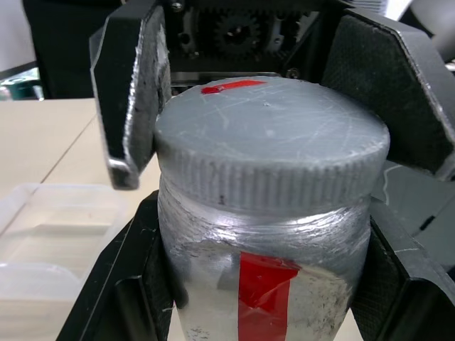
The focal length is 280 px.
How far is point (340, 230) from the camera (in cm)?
5.6
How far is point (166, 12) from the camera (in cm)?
9.0
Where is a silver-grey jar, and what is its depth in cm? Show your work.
Pixel: (245, 262)
Edge pixels: (158, 208), (367, 208)
Size in pixels = 367 - 158 = 209 px
Physical size ≈ 4.6 cm
Depth = focal length × physical size / size in pixels = 280 × 4.6 / 209 = 6.2 cm
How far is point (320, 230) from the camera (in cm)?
5.5
